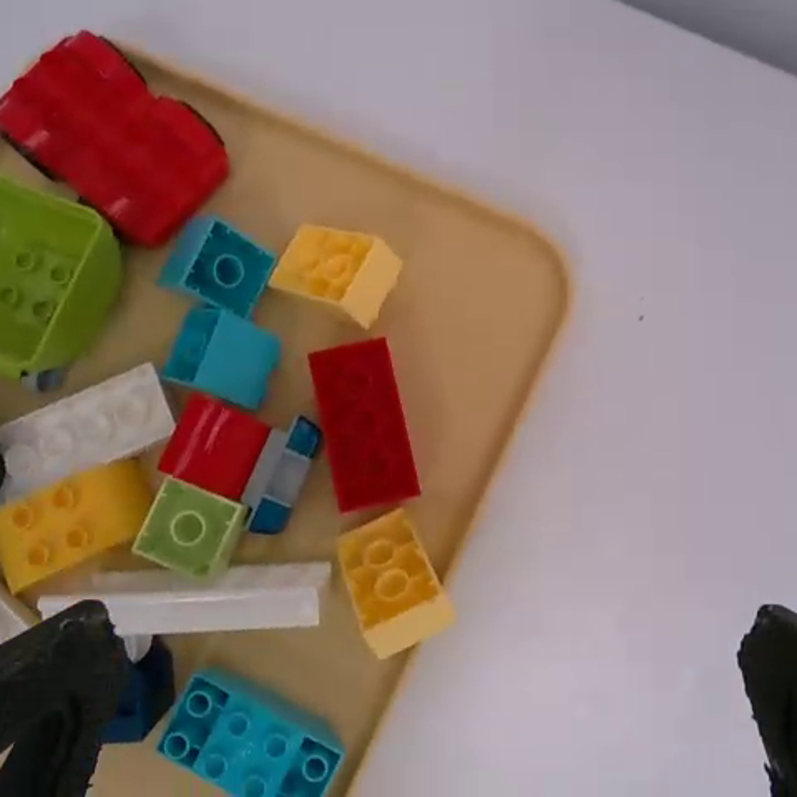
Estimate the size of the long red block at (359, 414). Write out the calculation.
Physical size ≈ 6.5 cm
Endpoints: (344, 344), (380, 504)
Apparent size = √((380 − 344)² + (504 − 344)²) = 164 px
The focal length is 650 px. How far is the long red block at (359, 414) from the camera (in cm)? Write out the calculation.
Depth = focal length × physical size / apparent size = 650 × 6.5 / 164 = 25.8 cm
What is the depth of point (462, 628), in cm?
26.6
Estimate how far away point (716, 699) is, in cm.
26.3
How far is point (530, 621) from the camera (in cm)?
26.6
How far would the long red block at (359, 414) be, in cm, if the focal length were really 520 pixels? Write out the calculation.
Depth = focal length × physical size / apparent size = 520 × 6.5 / 164 = 20.6 cm
